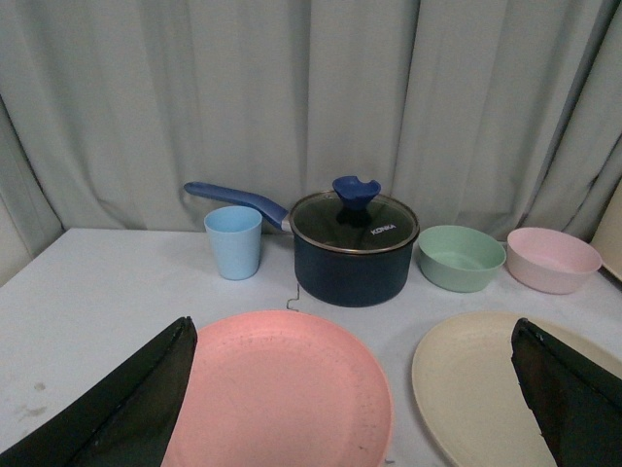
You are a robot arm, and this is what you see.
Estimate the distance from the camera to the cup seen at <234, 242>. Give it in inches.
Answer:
19.8 inches.
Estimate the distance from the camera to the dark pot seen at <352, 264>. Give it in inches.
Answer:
18.1 inches.
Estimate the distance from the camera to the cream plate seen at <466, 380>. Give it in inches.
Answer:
15.6 inches.
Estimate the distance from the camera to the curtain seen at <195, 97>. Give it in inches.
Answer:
20.2 inches.
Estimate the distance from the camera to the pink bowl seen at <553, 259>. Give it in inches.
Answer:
23.6 inches.
